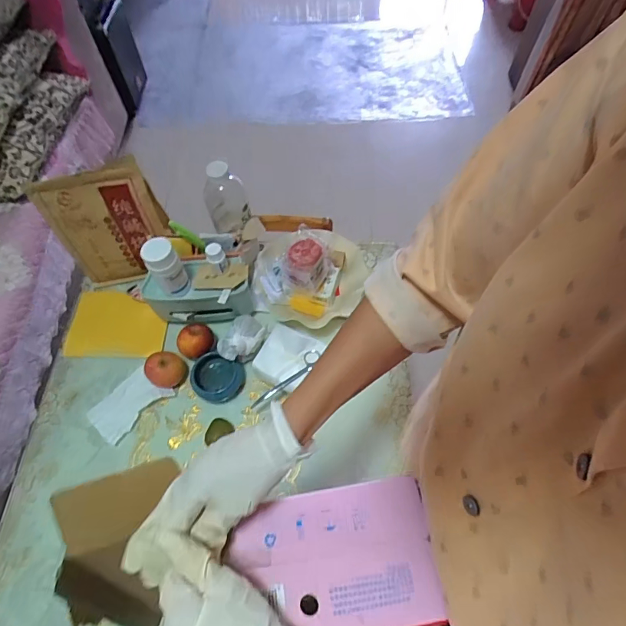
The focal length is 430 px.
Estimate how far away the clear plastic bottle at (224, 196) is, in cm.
80.9
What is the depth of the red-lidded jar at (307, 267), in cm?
82.6
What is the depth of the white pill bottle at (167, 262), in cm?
73.8
